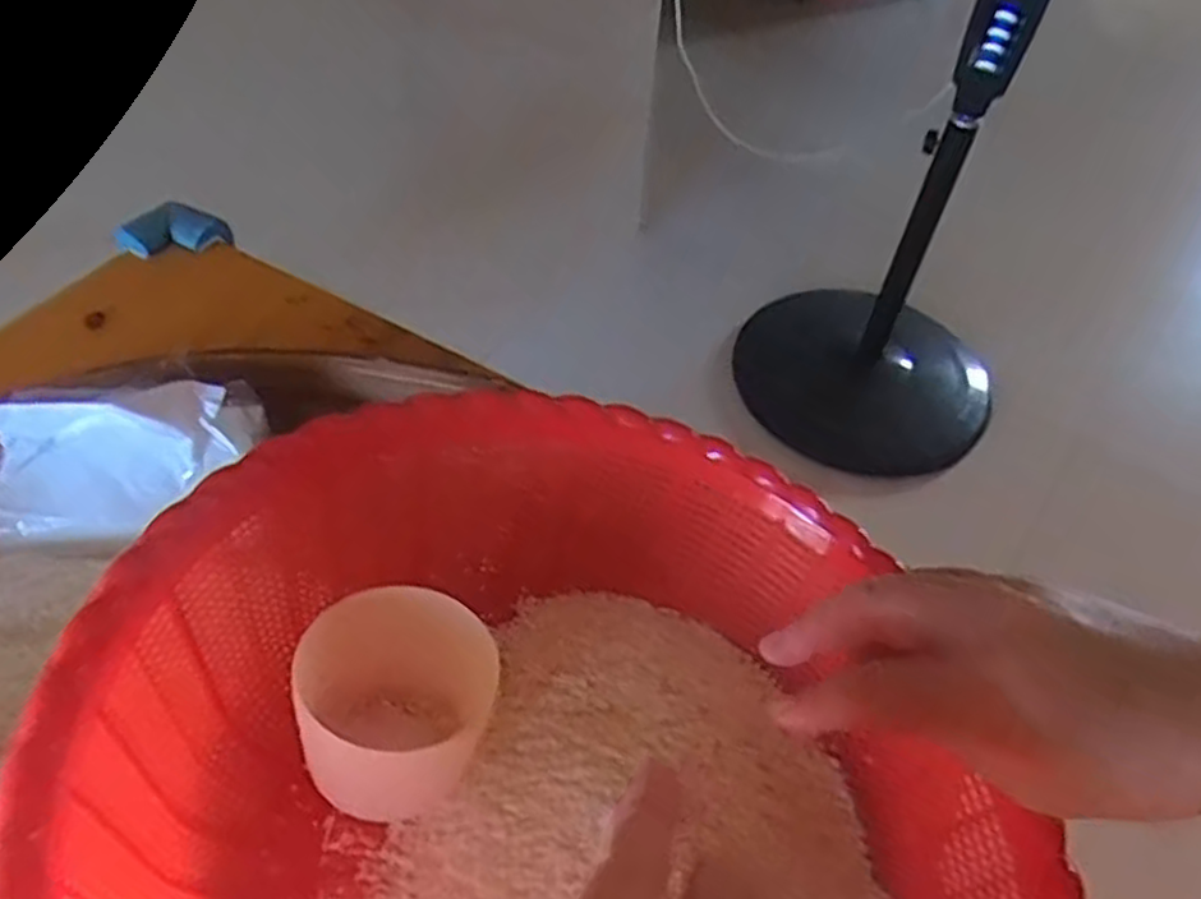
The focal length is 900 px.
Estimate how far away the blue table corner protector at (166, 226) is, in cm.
72.0
